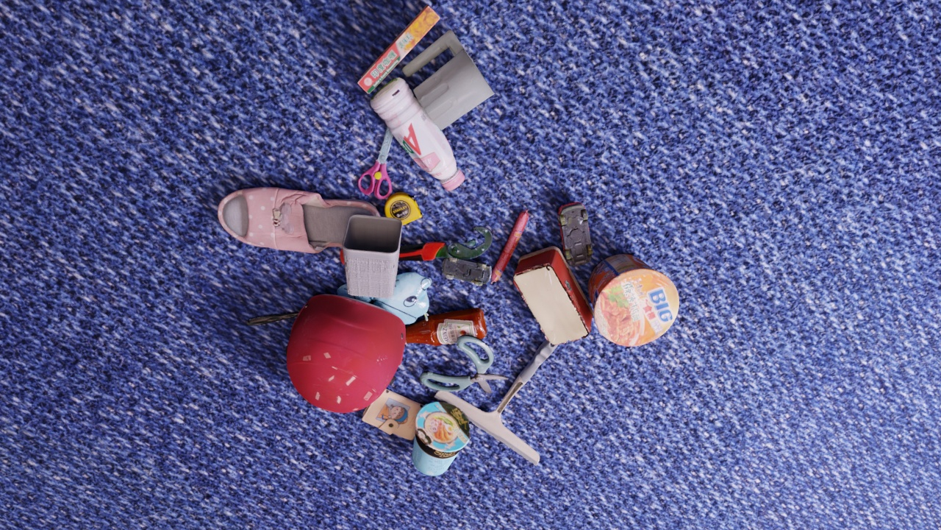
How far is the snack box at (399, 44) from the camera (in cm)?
103.8
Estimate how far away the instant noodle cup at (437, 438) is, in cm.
131.1
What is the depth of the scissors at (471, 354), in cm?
125.8
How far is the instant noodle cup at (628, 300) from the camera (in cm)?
121.7
